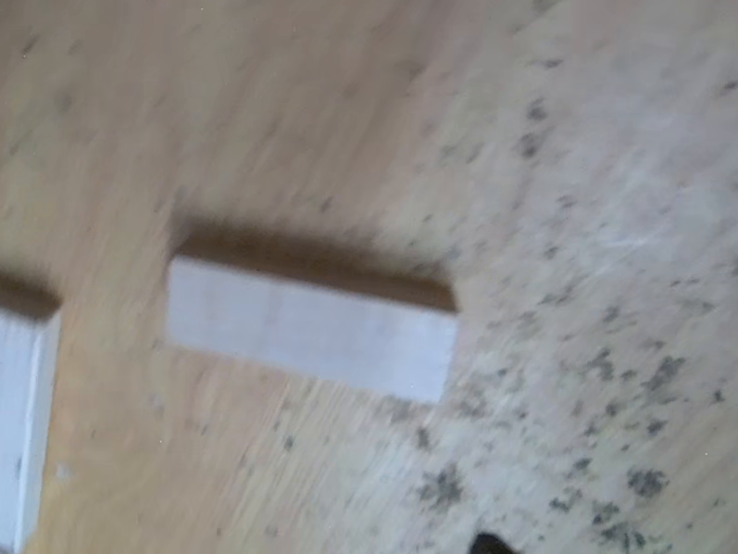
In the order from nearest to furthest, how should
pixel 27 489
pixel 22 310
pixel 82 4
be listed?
pixel 82 4 < pixel 22 310 < pixel 27 489

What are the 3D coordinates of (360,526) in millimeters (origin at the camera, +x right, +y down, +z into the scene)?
(-5, 69, 202)

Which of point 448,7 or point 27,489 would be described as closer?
point 448,7

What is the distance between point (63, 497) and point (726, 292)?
20.0 centimetres

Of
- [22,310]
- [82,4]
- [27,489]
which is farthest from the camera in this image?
[27,489]

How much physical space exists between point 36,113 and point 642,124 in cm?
15.0

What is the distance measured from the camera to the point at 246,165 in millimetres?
162

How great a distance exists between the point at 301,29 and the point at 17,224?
0.332 ft

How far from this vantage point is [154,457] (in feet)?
0.648

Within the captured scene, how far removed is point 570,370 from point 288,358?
70mm

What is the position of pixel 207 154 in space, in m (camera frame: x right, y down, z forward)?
(-0.043, -0.031, 0.161)

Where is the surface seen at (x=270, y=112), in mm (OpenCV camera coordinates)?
(-25, -39, 157)

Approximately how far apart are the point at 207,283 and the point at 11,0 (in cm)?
9.1

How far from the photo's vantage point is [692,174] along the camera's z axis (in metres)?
0.163

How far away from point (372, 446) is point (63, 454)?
0.104 m

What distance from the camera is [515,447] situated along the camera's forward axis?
0.189 meters

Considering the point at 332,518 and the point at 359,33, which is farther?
the point at 332,518

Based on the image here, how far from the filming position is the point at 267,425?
19.1cm

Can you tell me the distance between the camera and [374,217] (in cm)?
16.6

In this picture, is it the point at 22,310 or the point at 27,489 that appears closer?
the point at 22,310

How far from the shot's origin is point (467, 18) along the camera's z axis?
150mm

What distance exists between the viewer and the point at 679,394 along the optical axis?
0.182 metres

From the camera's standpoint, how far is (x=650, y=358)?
0.179 metres
